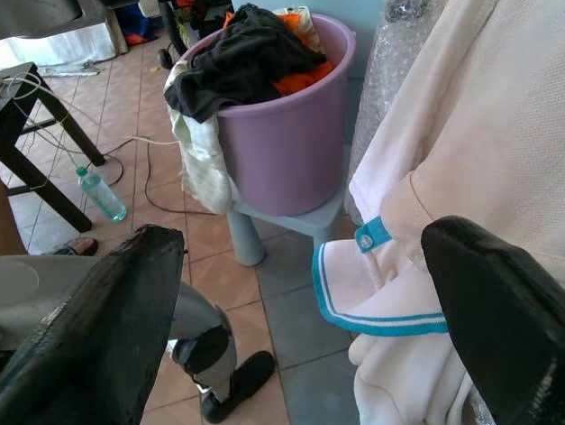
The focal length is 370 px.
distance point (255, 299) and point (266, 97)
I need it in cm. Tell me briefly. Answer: The straight-line distance between point (255, 299) and point (266, 97) is 57.1 centimeters.
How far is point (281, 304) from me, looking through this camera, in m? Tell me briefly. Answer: The distance between the lens and point (281, 304) is 0.952 meters.
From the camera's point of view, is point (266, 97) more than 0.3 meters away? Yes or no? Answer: yes
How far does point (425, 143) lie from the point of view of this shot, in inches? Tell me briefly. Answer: In this image, the depth of point (425, 143) is roughly 9.4 inches.
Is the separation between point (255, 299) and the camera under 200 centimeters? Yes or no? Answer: yes
